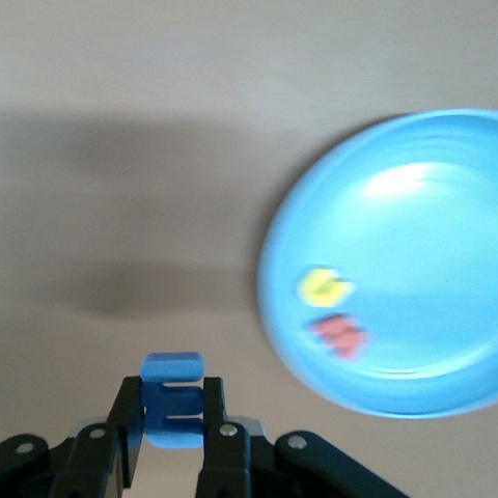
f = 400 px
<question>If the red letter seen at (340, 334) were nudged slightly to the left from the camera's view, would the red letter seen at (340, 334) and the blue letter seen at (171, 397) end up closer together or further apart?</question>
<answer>Closer together.</answer>
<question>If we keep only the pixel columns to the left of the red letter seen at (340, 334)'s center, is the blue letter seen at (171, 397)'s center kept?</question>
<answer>Yes.</answer>
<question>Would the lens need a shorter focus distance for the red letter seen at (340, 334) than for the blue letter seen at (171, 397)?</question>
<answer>No.</answer>
